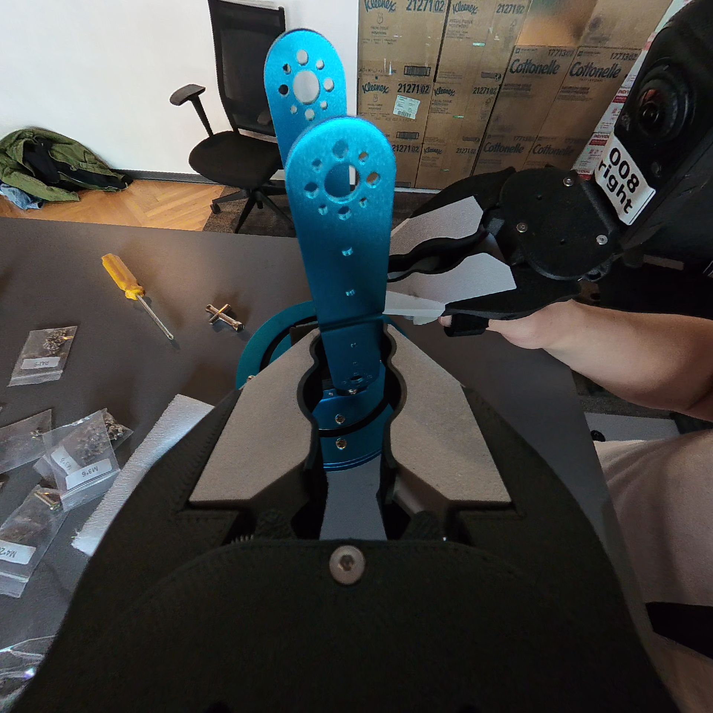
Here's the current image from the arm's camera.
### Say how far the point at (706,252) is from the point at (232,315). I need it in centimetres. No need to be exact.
188 centimeters.

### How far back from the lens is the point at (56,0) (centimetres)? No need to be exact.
159 centimeters.

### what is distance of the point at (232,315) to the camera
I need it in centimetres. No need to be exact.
31 centimeters.

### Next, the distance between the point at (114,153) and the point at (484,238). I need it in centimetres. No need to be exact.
315 centimeters.

